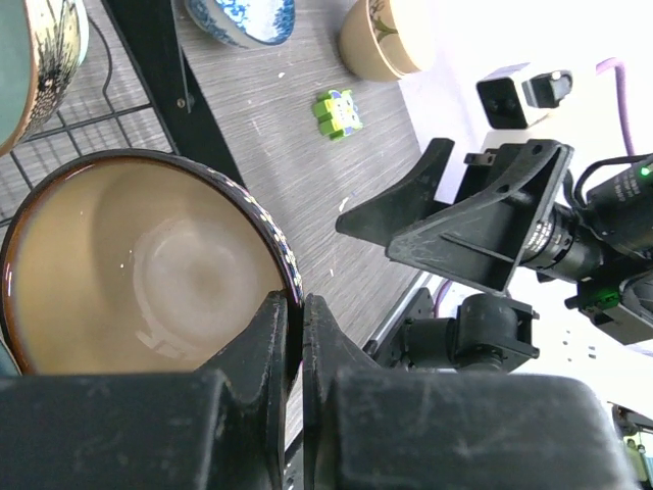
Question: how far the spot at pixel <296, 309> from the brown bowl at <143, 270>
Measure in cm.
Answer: 8.1 cm

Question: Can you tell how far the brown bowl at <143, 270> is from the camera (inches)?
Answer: 6.8 in

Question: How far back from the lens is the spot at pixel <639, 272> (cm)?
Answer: 34.3 cm

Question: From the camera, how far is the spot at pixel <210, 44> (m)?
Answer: 0.388 m

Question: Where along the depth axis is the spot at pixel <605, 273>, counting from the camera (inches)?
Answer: 14.2 in

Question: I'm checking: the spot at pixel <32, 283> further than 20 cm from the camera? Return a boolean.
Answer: false

